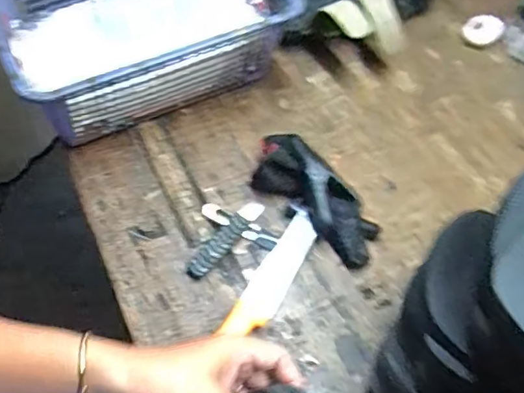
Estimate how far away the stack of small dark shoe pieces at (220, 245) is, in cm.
58.2
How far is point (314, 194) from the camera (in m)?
0.560
